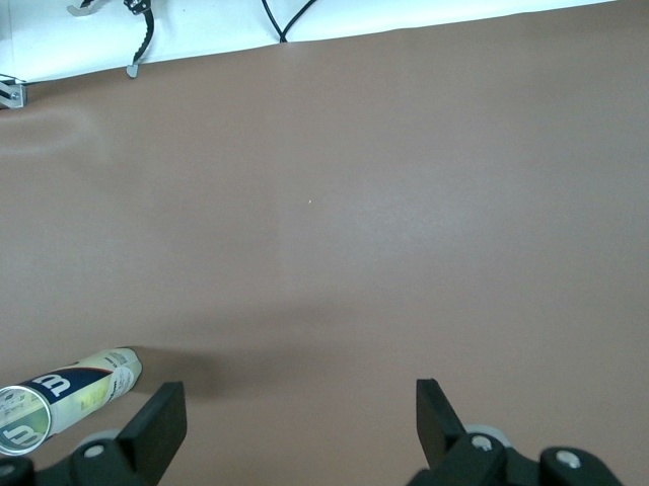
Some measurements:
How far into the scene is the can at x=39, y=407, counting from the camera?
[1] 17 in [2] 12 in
[1] 17 in
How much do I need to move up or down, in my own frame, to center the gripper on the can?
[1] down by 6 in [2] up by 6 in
[1] down by 6 in
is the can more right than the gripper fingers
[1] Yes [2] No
[2] No
